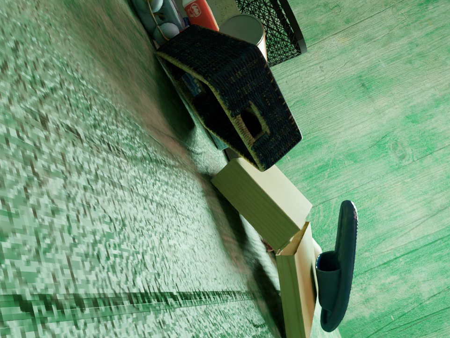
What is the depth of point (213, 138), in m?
0.702
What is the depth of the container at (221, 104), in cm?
55.4
